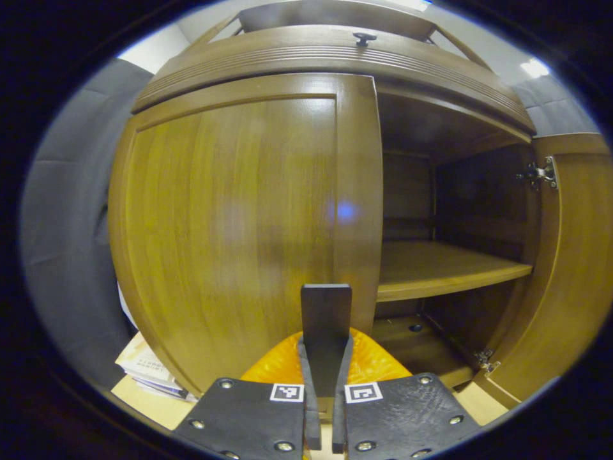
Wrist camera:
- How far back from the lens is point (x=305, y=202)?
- The camera is 14.8 centimetres from point (x=305, y=202).
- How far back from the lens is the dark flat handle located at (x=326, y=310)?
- The camera is 11.8 centimetres from the dark flat handle located at (x=326, y=310).
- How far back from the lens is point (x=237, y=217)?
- The camera is 14.9 centimetres from point (x=237, y=217).
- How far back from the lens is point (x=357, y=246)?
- The camera is 14.8 centimetres from point (x=357, y=246).
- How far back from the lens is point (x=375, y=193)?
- The camera is 14.3 centimetres from point (x=375, y=193).
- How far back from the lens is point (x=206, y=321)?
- The camera is 16.2 centimetres from point (x=206, y=321).
